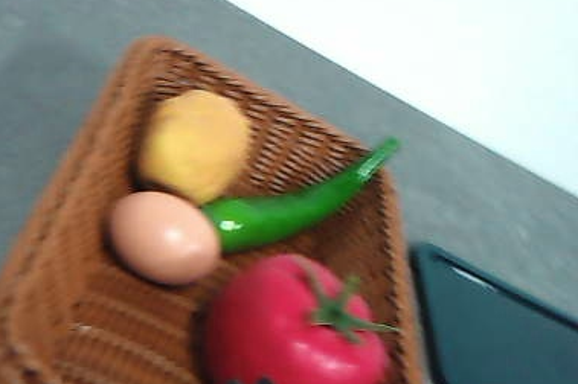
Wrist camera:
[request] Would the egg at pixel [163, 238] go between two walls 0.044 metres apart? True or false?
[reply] False.
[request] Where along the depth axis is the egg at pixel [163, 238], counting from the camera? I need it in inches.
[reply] 13.3 inches.
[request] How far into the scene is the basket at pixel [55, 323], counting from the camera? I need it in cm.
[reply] 30.1 centimetres.
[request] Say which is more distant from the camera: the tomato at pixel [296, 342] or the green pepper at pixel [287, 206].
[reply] The green pepper.
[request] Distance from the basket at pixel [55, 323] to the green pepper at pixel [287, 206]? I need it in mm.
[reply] 170 millimetres.
